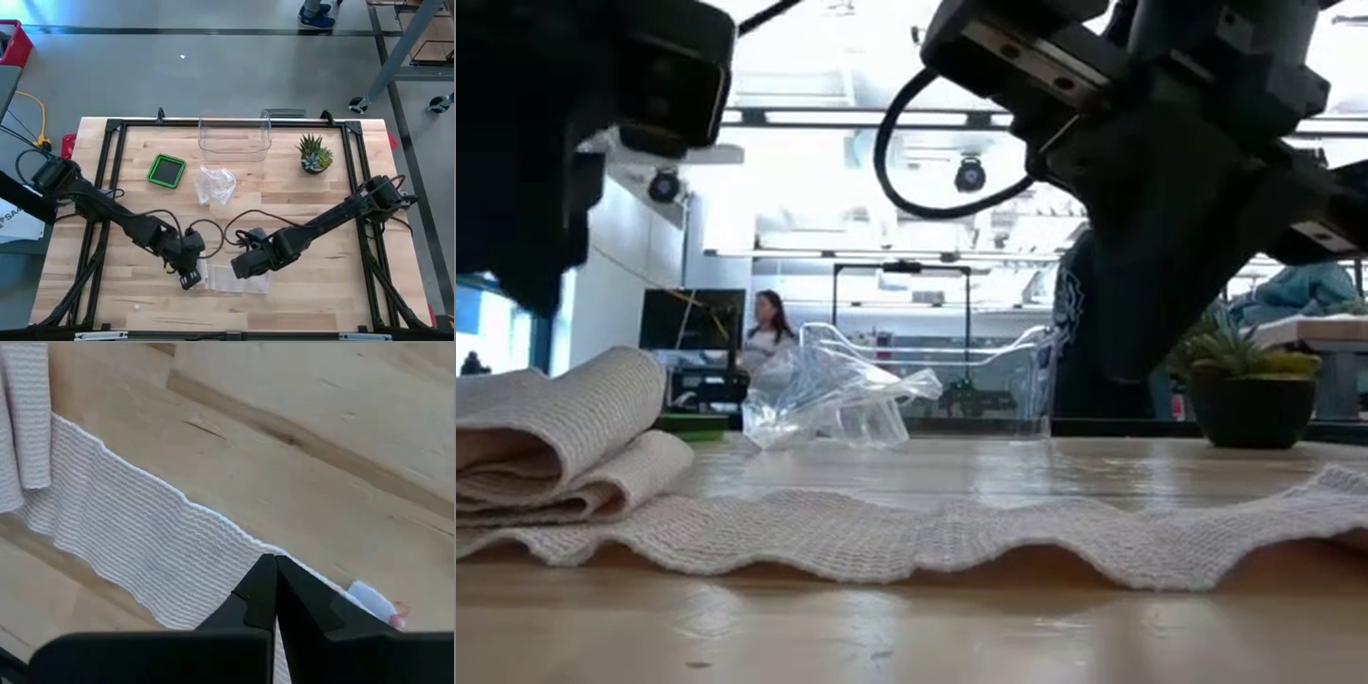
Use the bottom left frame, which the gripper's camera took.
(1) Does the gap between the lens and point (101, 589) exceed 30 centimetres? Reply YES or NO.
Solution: NO
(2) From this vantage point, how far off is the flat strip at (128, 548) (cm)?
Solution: 18.2
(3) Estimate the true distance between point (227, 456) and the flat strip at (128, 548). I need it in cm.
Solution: 8.2
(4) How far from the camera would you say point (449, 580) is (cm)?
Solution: 12.7
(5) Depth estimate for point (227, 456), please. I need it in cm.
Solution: 14.9
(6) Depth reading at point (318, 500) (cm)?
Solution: 13.8
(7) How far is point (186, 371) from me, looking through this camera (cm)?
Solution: 14.6
